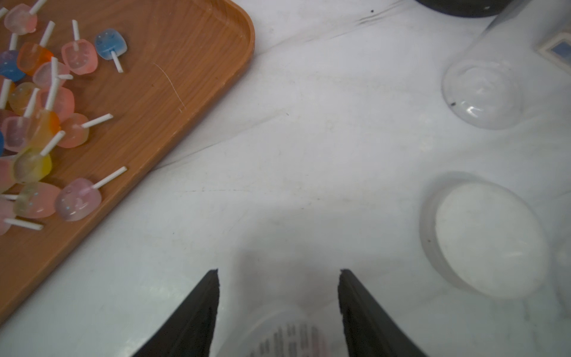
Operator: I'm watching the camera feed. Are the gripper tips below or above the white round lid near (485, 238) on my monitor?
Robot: Below
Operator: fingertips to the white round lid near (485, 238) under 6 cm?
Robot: Nope
